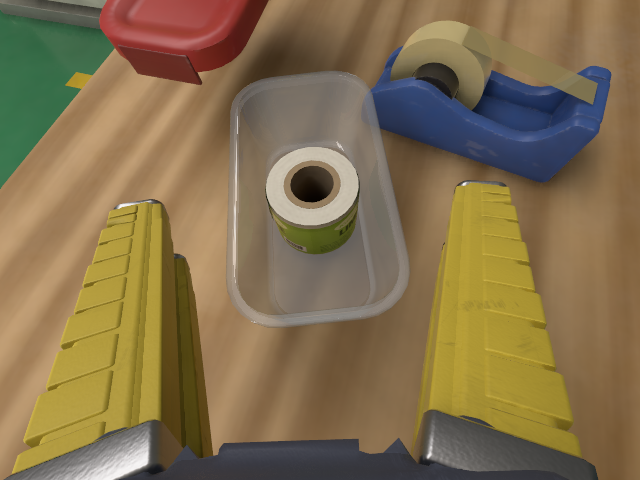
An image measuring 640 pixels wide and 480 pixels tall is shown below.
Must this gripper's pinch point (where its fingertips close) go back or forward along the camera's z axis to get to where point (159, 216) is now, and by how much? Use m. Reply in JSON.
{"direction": "back", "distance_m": 0.023}

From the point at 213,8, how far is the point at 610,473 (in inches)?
13.84

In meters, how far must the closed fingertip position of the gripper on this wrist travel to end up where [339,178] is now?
0.053

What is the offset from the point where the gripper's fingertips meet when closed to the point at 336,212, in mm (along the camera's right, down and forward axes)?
(14, -11, 30)

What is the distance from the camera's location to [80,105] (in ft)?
0.961

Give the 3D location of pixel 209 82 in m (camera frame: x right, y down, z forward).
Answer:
(-0.104, -0.149, 0.296)

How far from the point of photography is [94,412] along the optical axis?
60mm

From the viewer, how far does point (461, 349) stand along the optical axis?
6.7 cm

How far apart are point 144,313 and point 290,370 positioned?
12.7 centimetres

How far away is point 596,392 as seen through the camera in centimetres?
17.7

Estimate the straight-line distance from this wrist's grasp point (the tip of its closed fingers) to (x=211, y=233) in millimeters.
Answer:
113

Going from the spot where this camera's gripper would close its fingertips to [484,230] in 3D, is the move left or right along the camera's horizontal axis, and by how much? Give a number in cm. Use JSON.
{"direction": "right", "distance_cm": 5.7}

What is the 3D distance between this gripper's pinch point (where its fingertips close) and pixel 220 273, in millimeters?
100

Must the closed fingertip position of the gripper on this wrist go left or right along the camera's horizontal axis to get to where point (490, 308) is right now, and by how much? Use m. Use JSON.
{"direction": "right", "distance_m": 0.045}

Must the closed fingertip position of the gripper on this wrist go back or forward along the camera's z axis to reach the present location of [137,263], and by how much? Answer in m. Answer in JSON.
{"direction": "back", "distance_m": 0.049}

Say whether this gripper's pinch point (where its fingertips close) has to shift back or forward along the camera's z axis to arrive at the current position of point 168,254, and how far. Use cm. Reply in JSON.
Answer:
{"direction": "back", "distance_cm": 3.4}

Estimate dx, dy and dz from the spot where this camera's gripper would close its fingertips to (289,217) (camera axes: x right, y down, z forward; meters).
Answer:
(-0.013, -0.008, 0.030)

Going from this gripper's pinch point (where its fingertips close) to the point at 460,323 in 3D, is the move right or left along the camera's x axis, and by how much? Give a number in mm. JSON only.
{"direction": "right", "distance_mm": 37}

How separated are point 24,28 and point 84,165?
2.075 metres

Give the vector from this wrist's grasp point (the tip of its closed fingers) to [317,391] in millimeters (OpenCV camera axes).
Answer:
(3, 94, 38)
